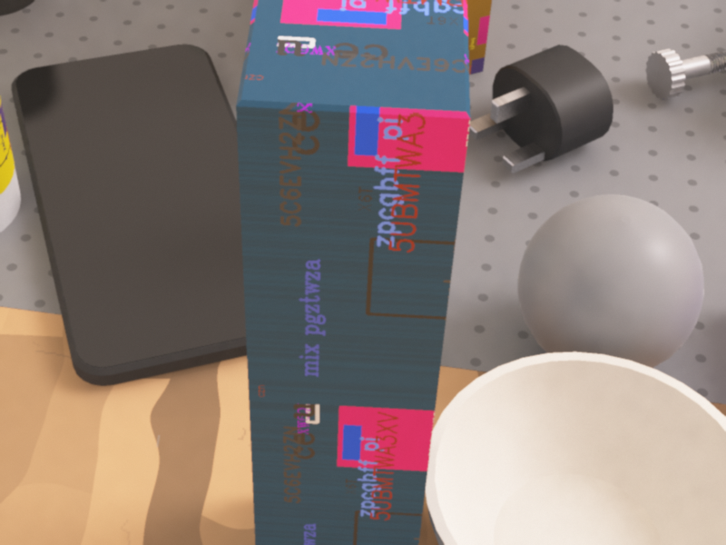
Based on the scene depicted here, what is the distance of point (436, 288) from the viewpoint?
0.246m

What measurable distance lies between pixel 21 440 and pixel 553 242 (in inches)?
6.69

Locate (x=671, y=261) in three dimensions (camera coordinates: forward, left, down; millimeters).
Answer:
(379, -90, -3)

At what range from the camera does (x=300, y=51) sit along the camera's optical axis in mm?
227

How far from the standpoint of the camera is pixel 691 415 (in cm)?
36.9

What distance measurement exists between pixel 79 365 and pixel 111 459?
0.109 feet

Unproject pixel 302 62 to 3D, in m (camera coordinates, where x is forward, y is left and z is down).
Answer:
(0.225, 0.010, -0.036)

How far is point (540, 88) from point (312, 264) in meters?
0.243

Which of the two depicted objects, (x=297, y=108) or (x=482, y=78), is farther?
(x=482, y=78)

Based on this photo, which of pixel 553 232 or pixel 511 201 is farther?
pixel 511 201

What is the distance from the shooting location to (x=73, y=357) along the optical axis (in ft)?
1.323

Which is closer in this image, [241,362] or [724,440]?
[724,440]

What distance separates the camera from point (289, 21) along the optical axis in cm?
23.3

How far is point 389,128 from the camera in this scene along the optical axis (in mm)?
219

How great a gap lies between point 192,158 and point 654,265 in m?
0.177

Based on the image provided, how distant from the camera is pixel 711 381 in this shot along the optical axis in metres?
0.415

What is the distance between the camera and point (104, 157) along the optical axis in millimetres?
467
